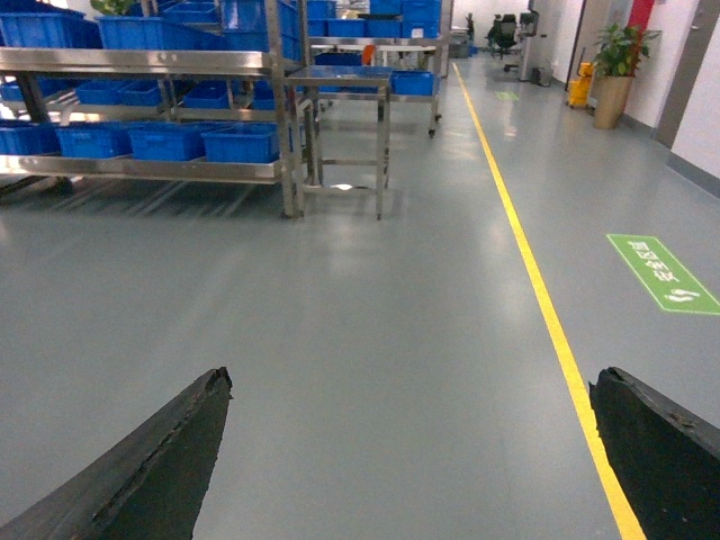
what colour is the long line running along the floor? Yellow
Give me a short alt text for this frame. A wide indoor floor with storage shelving on the left and a walkway on the right, seen between two dark gripper fingers.
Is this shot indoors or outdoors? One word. Indoors
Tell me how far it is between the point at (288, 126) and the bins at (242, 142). The distance is about 0.9 feet.
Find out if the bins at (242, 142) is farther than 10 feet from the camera No
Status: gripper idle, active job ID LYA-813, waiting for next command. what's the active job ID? The active job ID is LYA-813.
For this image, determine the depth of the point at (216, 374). The point at (216, 374) sits about 0.3 feet away.
